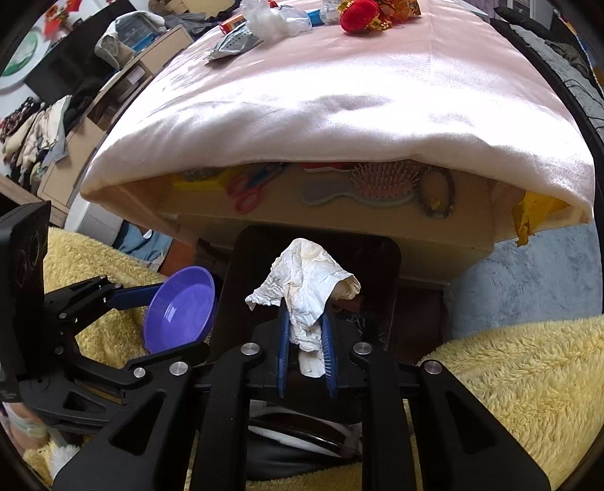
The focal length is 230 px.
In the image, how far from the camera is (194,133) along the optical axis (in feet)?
0.418

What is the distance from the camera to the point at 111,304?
139 millimetres

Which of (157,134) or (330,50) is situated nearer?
(330,50)

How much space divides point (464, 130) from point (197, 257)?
635mm

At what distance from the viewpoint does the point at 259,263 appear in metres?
0.262

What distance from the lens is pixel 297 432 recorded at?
22.4 cm

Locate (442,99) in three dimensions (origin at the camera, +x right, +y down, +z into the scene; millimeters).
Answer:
(62, -66, 72)

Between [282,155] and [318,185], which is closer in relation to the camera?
[282,155]

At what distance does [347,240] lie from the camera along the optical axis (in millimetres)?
239

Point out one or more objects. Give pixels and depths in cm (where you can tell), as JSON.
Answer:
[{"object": "table", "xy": [339, 113], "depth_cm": 9.2}, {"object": "crumpled white tissue", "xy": [305, 279], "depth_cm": 11.2}, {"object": "red plush", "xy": [359, 14]}]

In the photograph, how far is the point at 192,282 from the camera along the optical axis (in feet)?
0.554

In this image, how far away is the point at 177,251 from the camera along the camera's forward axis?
2.081 feet

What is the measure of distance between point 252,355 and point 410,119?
0.361 feet

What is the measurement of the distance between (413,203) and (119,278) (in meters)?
0.385

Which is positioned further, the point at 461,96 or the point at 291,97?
the point at 291,97

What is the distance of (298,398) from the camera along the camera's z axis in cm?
19.5

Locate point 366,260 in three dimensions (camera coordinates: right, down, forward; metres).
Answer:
(0.065, 0.012, 0.224)

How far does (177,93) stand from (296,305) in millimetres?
228
